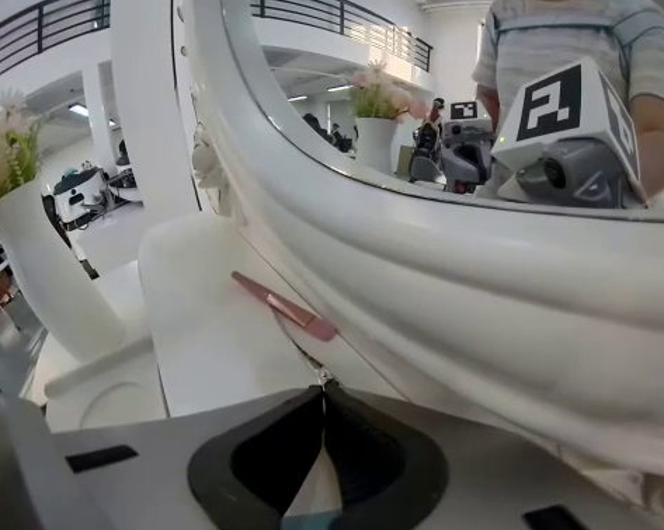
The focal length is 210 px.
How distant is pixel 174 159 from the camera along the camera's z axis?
756 mm

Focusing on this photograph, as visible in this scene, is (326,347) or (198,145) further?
(198,145)

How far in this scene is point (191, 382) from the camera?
111 millimetres

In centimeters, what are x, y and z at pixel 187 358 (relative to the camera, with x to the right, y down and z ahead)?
(-10.4, 6.6, 12.5)

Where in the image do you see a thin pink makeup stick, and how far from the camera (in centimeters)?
[281,309], 15.6 centimeters

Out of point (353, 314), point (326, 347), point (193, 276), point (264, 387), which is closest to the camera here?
point (353, 314)

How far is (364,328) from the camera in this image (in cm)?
8.2

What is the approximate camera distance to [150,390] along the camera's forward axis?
108 millimetres

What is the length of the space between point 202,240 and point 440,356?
11.46 inches

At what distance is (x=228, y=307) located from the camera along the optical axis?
16.4cm

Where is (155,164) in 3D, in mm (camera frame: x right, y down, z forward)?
(-755, -451, 712)

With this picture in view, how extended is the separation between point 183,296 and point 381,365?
18.4 centimetres

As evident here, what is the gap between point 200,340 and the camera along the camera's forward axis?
5.42 inches

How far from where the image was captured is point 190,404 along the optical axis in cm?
9.9

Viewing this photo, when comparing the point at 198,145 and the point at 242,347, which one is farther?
the point at 198,145

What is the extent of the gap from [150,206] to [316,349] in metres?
1.084

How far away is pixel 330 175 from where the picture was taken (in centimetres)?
10.7

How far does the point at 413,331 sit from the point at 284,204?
8.0cm
